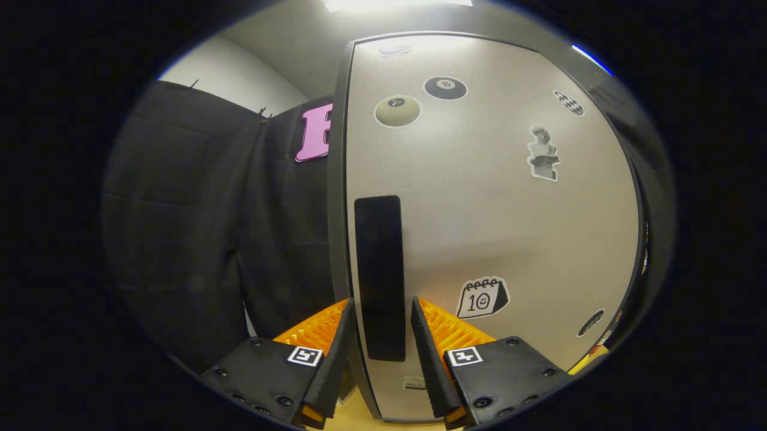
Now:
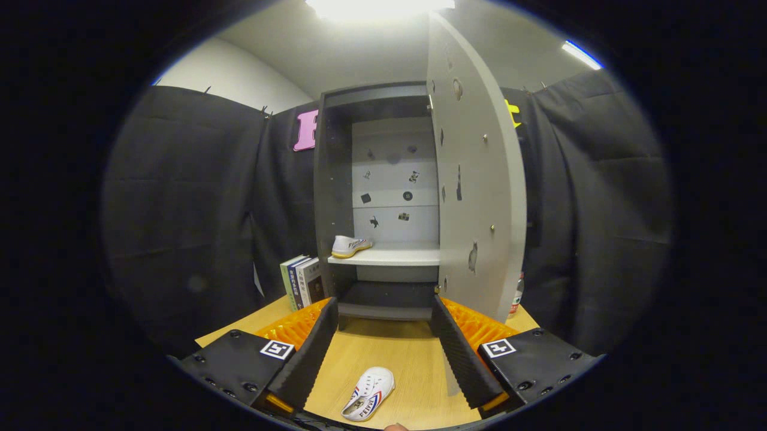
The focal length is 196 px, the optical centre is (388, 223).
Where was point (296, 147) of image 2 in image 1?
[299, 156]
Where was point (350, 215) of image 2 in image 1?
hidden
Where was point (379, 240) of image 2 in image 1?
hidden
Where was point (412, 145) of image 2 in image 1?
hidden
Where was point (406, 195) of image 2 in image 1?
hidden
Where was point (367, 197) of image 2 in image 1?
hidden
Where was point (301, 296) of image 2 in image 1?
hidden
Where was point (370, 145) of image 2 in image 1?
hidden
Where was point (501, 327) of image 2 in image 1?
on the gripper
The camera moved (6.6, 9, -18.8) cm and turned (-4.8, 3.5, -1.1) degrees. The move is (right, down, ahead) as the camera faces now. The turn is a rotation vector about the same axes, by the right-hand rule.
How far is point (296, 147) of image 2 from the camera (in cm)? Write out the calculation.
In image 1: (299, 156)
Lens distortion: too large to triangulate
Depth ≈ 88.6 cm
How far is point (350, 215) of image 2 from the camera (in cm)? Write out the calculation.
In image 1: hidden, so can't triangulate
Depth ≈ 75.0 cm
